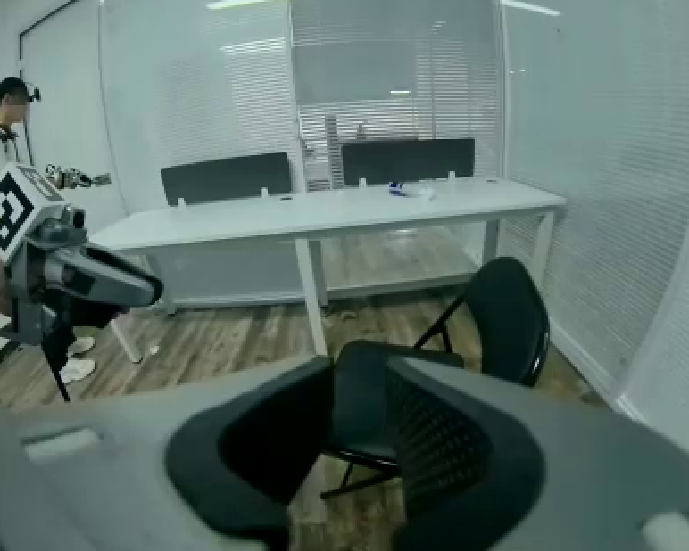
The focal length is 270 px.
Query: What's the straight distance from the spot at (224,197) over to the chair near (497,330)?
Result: approx. 59.7 inches
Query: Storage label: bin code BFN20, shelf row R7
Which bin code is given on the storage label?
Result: The bin code is BFN20.
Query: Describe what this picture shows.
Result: A wrist-camera view of an office with a folding chair, a long table against a glass wall with blinds, and a person partly visible at the left edge.
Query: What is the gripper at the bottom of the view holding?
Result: Nothing, it looks empty
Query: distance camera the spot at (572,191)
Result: approx. 38.0 inches
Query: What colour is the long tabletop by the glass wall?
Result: White
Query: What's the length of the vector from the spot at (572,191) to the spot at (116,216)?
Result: approx. 105.7 inches
